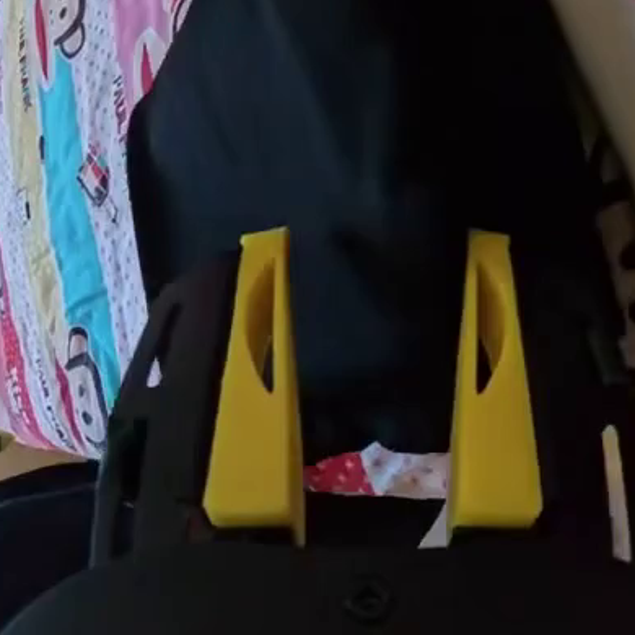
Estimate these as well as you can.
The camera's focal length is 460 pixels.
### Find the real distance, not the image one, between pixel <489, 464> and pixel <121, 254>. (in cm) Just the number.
35

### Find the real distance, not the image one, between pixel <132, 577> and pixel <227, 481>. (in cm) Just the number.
2

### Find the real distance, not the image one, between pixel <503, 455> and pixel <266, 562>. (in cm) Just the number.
4

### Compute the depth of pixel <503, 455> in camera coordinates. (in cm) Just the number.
7

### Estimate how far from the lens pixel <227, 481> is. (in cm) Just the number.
7

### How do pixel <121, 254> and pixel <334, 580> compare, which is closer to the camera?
pixel <334, 580>

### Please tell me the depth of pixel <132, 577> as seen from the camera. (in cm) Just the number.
5

